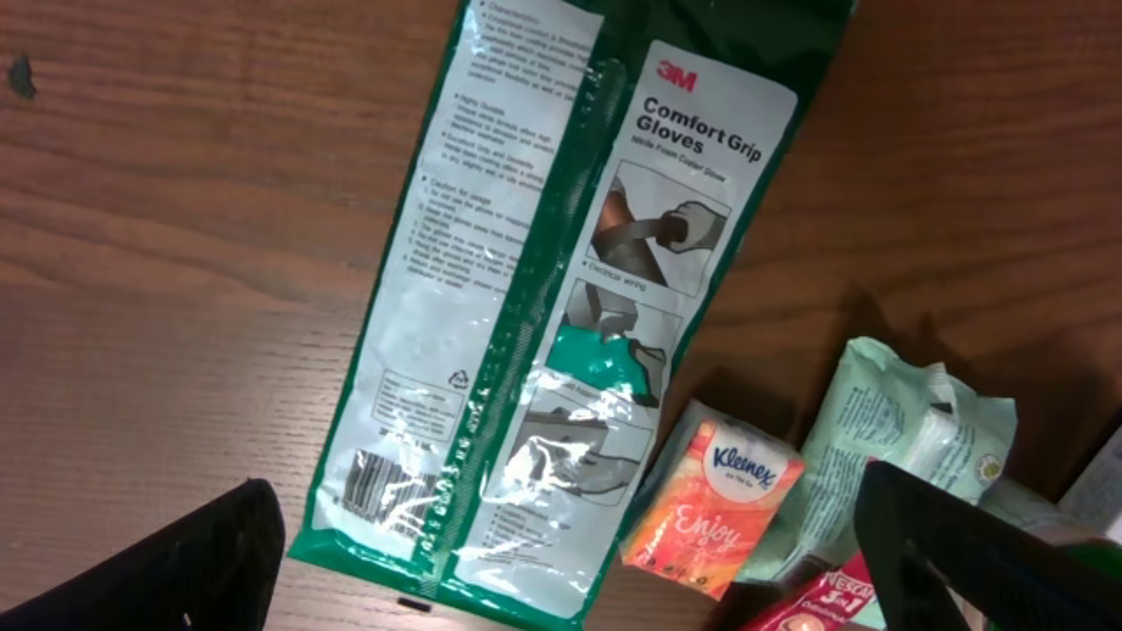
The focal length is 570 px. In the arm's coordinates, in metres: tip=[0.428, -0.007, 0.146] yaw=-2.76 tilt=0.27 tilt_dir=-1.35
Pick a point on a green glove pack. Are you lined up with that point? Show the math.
Green glove pack: pixel (525, 316)
Where the gripper would land: (542, 345)
Error right in the image ~ -0.007 m
Error up in the image ~ 0.012 m
Image right, in the arm's axes = (cos(yaw), sin(yaw)) = (cos(-2.76), sin(-2.76)) = (-0.928, -0.372)
Image up, in the arm's axes = (-sin(yaw), cos(yaw)) = (0.372, -0.928)
Move = error right * image right + error up * image up = -0.007 * (-0.928, -0.372) + 0.012 * (0.372, -0.928) = (0.011, -0.009) m
New position = tip + move = (0.428, -0.007) + (0.011, -0.009) = (0.439, -0.016) m
Distance to move = sqrt(0.011**2 + (-0.009)**2) = 0.014 m
Lined up (within 0.02 m)? 0.014 < 0.02, so yes
